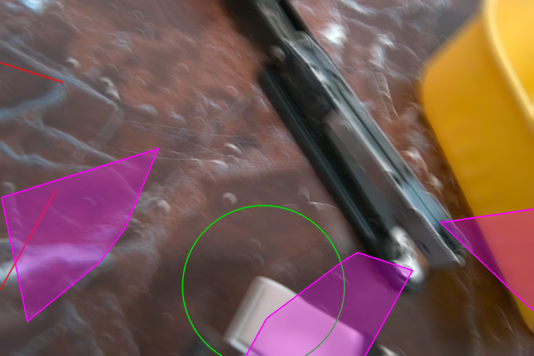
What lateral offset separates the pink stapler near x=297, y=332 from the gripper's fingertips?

6 mm to the right

